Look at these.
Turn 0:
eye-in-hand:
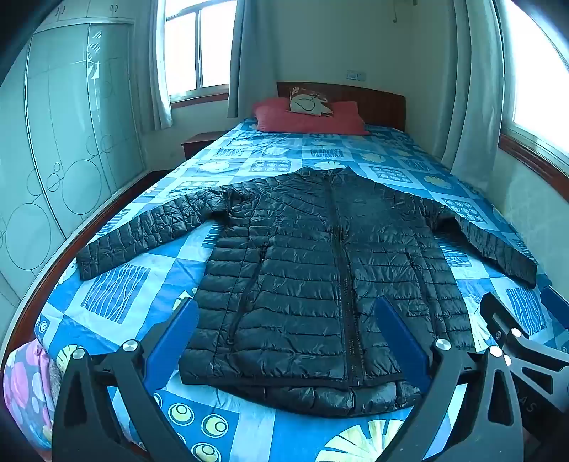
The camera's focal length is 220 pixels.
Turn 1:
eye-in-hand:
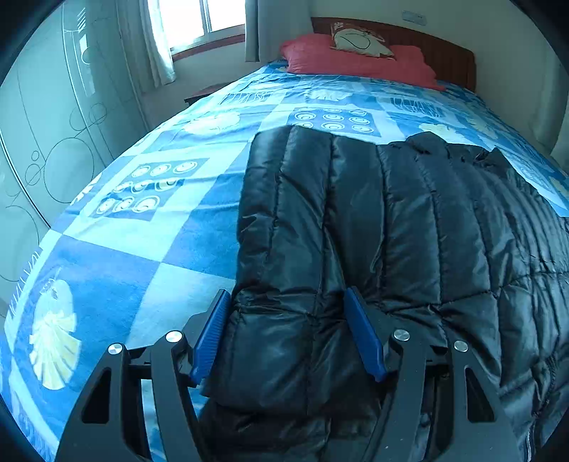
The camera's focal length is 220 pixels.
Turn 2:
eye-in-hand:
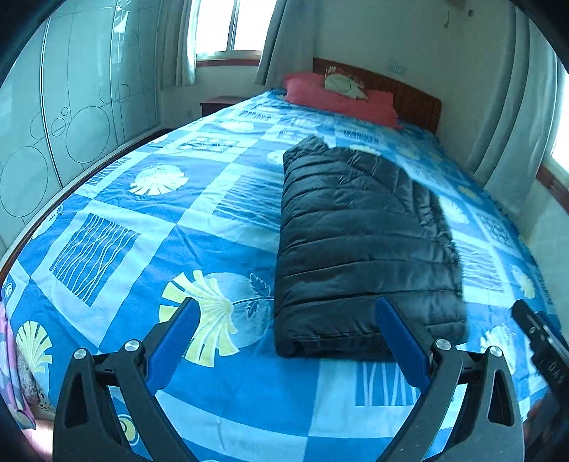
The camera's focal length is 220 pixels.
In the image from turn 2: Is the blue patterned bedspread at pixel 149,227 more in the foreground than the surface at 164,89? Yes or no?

Yes

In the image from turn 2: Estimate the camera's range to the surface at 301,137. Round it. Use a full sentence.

The surface at 301,137 lies at roughly 69 cm from the camera.

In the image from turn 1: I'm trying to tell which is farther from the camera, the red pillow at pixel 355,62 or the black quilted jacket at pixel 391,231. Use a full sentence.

Seen from the camera, of the red pillow at pixel 355,62 and the black quilted jacket at pixel 391,231 the further one is the red pillow.

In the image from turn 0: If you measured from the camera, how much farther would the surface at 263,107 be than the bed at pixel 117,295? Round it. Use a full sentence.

Taking the bed at pixel 117,295 as the reference, the surface at 263,107 is farther away by 114 cm.

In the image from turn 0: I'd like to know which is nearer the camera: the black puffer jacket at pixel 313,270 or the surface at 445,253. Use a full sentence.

Between the black puffer jacket at pixel 313,270 and the surface at 445,253, the one more in the foreground is the black puffer jacket at pixel 313,270.

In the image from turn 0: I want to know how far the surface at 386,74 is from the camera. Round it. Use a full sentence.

The camera is separated from the surface at 386,74 by 135 cm.

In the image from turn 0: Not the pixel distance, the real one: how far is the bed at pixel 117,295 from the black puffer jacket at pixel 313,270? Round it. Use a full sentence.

The segment joining the bed at pixel 117,295 and the black puffer jacket at pixel 313,270 has a length of 39 cm.

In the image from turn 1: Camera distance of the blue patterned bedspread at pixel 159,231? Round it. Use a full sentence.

The distance from the camera to the blue patterned bedspread at pixel 159,231 is 18 cm.

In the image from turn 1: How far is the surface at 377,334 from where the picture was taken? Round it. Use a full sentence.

From the look of it, the surface at 377,334 is 7 cm from the camera.

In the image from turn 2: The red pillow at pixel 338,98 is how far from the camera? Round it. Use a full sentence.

Seen from the camera, the red pillow at pixel 338,98 lies at a depth of 118 cm.

